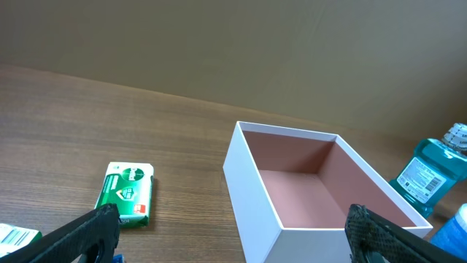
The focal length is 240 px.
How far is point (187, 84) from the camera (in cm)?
59.7
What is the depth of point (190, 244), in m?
0.27
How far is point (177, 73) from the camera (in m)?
0.58
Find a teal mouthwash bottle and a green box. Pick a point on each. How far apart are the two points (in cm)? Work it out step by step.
Teal mouthwash bottle: at (435, 169), depth: about 38.1 cm
Green box: at (127, 188), depth: about 27.8 cm
Gap across the image: about 45.3 cm
Depth gap = 38.1 - 27.8 = 10.3 cm
Total distance = sqrt(gap across the image^2 + depth gap^2) = sqrt(45.3^2 + 10.3^2) = 46.5 cm
